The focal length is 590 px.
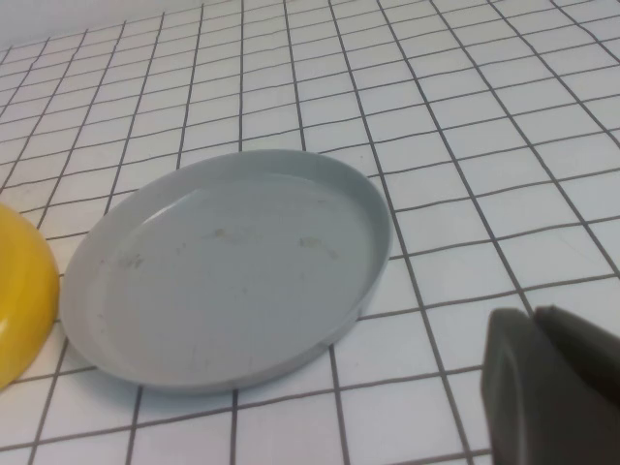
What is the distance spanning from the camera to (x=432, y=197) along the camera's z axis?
0.364 m

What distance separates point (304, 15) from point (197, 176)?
0.318 metres

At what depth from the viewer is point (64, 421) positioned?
0.289 m

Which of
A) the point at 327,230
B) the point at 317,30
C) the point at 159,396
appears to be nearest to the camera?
the point at 159,396

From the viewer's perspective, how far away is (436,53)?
509 millimetres

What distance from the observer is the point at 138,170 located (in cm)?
45.6

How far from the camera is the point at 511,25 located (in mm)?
523

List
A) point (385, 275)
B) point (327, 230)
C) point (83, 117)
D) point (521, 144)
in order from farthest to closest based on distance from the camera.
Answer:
1. point (83, 117)
2. point (521, 144)
3. point (327, 230)
4. point (385, 275)

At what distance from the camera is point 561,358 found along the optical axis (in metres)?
0.093

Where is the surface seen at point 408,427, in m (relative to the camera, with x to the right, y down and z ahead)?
(0.042, 0.077, 0.250)

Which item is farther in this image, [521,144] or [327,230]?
[521,144]

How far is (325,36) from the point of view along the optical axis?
583 millimetres

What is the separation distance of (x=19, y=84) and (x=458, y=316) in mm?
563

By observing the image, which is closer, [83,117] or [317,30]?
[83,117]

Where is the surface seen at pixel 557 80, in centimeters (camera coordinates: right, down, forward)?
(18.4, -12.1, 43.8)

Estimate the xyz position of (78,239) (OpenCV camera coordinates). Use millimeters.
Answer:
(-155, -4, 399)

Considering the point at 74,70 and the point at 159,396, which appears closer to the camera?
the point at 159,396

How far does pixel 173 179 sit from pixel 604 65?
1.077 ft

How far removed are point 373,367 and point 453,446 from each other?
2.05 inches

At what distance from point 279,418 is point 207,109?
0.323m

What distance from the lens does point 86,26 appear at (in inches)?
28.88

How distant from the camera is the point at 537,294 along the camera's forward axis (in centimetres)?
29.1

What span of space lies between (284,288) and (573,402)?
9.77 inches
